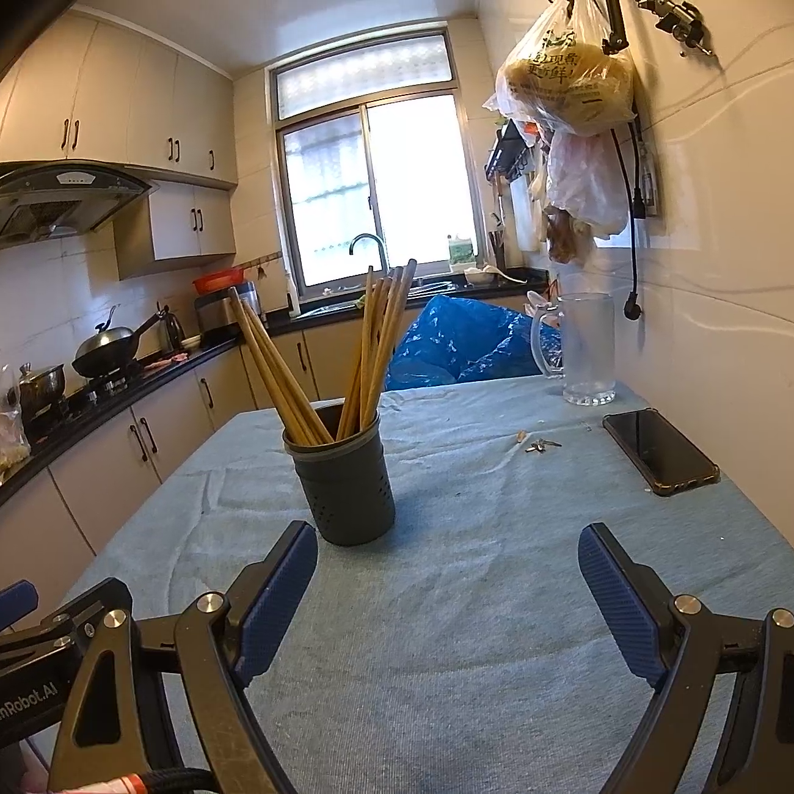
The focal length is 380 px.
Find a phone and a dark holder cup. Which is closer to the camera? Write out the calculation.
Phone: pixel (669, 462), depth ≈ 33.3 cm
Dark holder cup: pixel (343, 478), depth ≈ 27.6 cm
Compare the depths: 27.6 < 33.3
Answer: dark holder cup
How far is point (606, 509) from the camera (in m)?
0.302
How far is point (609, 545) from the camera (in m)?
0.088
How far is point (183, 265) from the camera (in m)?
1.573
